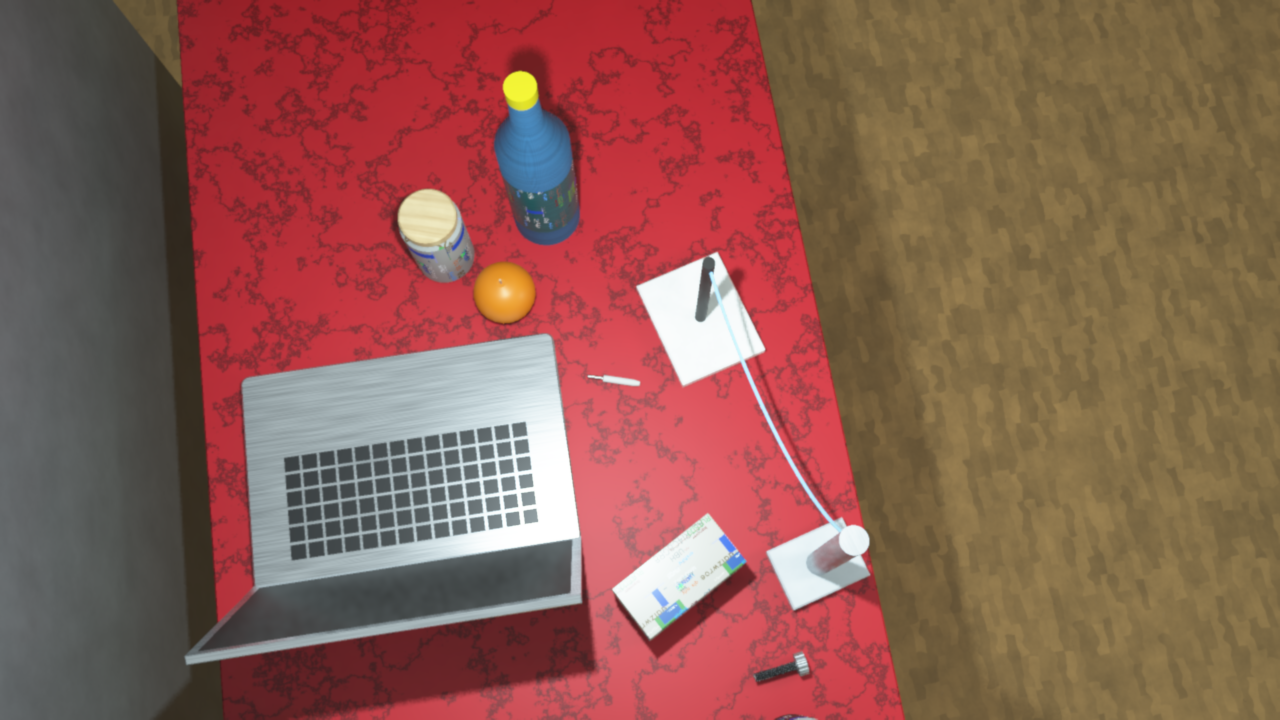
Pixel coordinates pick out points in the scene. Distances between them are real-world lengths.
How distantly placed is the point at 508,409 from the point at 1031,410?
1.254m

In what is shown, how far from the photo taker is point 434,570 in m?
1.168

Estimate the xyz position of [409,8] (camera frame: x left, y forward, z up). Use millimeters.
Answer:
(280, 1403, 427)

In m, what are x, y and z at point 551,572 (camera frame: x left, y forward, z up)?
(0.084, 1.097, -0.202)

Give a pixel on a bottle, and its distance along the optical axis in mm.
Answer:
[536,165], 1131 mm

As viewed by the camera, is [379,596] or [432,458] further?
[432,458]

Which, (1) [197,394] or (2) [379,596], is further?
(1) [197,394]

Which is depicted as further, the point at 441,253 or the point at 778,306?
the point at 778,306

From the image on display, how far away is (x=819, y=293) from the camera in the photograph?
2.220 metres

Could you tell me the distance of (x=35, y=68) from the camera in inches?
48.73

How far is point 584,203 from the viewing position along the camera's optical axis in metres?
1.336

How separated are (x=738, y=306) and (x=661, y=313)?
86mm

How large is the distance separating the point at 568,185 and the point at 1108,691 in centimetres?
143.4

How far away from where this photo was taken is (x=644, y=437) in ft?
4.145

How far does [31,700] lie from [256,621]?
20.0cm

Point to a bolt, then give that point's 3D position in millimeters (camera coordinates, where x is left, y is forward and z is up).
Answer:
(785, 668), at (-149, 1185, -316)

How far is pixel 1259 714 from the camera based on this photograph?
2015 mm

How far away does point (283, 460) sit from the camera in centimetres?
124.6

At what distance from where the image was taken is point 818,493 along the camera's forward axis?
4.090ft
